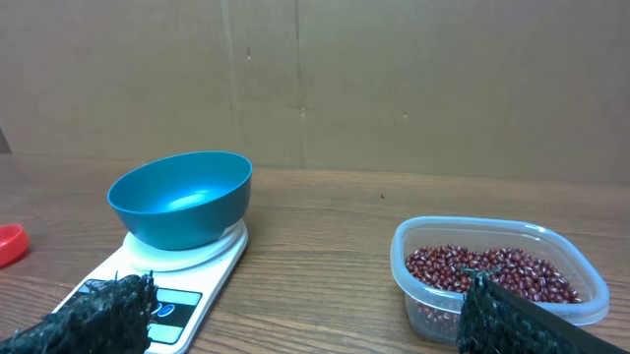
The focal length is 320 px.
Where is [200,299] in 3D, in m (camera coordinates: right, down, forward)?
(-0.111, 0.123, 0.316)

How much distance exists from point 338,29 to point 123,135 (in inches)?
21.07

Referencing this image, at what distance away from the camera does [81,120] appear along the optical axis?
2.427 feet

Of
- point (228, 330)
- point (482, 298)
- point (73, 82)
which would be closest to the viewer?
point (482, 298)

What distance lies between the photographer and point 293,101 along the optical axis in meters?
0.607

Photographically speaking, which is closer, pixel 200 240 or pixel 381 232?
pixel 200 240

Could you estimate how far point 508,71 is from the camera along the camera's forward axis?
50.5 centimetres

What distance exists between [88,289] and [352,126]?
0.462m

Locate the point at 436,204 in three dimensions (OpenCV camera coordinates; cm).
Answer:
(19.4, 4.5, 49.9)

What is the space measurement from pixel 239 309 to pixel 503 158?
50.0 centimetres

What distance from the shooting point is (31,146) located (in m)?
0.809

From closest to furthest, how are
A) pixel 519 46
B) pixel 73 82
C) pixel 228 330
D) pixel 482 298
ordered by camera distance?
pixel 482 298 < pixel 228 330 < pixel 519 46 < pixel 73 82

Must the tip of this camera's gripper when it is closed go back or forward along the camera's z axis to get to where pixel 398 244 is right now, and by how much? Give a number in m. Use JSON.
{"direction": "forward", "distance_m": 0.201}

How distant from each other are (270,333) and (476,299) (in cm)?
25.3

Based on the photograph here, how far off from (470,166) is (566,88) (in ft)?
0.601

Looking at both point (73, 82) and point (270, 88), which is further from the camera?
point (73, 82)

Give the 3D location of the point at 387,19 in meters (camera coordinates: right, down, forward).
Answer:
(0.122, -0.254, 0.517)

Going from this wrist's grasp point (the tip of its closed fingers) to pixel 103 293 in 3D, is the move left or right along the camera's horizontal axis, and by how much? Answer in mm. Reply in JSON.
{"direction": "left", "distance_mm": 50}

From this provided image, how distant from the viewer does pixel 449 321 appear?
0.828ft

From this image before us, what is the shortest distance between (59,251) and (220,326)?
0.952ft

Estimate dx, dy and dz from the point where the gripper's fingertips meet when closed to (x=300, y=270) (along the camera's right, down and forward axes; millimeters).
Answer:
(-14, 78, 283)

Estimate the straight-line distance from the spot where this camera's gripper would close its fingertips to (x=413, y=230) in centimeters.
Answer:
25.3

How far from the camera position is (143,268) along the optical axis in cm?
35.0

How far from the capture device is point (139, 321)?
0.088 m

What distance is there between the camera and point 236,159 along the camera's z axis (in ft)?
1.438

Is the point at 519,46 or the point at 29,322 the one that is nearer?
the point at 29,322

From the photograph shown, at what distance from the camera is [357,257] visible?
0.395 m
